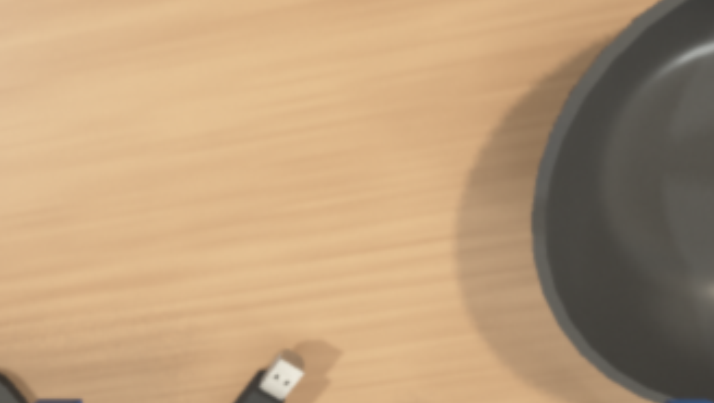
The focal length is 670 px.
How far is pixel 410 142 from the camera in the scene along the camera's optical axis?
18.2 centimetres

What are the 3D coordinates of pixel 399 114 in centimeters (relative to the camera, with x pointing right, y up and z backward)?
(1.1, 2.3, -17.9)

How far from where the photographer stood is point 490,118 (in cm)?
17.9

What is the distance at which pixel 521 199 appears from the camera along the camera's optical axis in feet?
0.61

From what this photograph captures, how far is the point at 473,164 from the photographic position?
183 millimetres

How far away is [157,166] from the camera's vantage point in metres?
0.19

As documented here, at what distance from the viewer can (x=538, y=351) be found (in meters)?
0.20

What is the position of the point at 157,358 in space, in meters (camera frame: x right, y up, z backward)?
(-0.061, -0.048, -0.208)

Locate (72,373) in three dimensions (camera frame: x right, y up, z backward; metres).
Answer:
(-0.089, -0.053, -0.211)

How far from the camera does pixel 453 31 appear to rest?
6.73 inches

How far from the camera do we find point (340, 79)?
0.577 feet

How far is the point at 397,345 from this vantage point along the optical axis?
0.20 m
